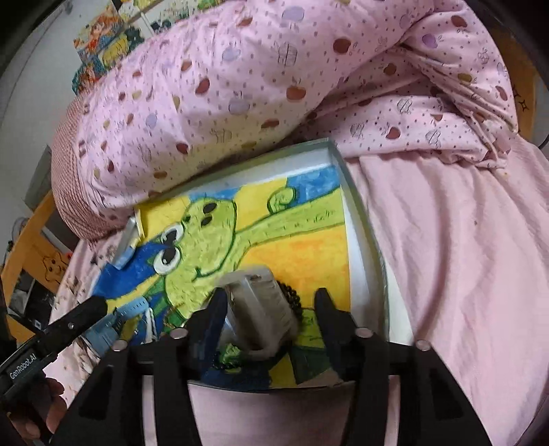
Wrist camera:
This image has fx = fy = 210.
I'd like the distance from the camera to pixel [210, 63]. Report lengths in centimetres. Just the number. 14
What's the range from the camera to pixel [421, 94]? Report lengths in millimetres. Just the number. 168
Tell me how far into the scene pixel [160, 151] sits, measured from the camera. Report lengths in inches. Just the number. 8
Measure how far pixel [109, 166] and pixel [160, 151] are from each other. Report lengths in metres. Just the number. 0.11
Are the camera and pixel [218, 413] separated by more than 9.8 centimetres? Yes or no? yes
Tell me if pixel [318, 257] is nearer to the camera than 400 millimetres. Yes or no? yes
